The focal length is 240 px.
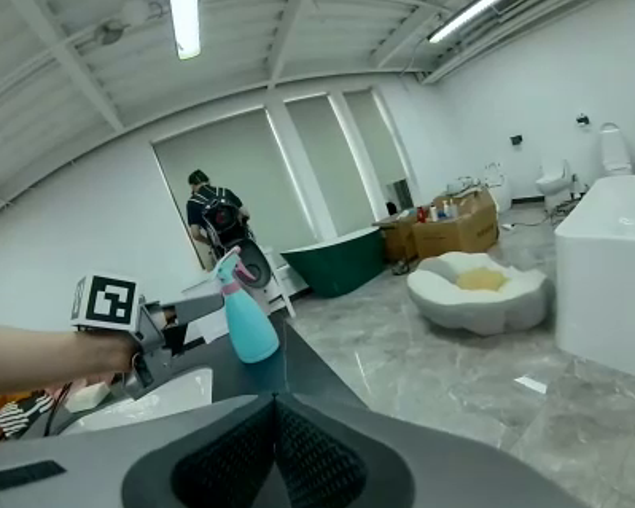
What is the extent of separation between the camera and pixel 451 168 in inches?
163.23

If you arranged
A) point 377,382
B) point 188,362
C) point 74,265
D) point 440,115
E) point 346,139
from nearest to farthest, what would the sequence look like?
1. point 188,362
2. point 377,382
3. point 74,265
4. point 346,139
5. point 440,115

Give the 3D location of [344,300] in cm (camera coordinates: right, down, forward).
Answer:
(29.4, 48.7, 255.0)

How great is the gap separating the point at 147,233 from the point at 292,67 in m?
2.822

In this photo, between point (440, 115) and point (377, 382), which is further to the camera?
point (440, 115)

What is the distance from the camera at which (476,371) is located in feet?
3.452

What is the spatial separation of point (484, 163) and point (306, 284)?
3.761 metres

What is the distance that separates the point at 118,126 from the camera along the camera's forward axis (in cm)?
196.6

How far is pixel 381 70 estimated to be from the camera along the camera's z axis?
137.15 inches

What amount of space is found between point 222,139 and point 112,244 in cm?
189.1

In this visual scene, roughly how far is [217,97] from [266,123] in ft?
2.382

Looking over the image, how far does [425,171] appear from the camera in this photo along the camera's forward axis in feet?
12.813

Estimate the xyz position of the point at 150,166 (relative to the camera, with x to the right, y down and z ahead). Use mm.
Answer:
(-1941, -1099, 2376)

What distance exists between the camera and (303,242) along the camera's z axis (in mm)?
3247

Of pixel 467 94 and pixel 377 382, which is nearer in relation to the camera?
pixel 377 382

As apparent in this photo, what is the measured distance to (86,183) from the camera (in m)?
2.037

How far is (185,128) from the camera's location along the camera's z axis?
8.302ft

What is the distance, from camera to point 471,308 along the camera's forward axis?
1.186 metres

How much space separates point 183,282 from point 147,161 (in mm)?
1554

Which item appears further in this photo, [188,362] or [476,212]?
[476,212]

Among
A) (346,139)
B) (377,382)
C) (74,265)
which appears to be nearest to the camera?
(377,382)

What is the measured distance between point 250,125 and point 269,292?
2.216 m

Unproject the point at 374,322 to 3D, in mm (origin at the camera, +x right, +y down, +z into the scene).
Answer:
(469, 541, 1894)
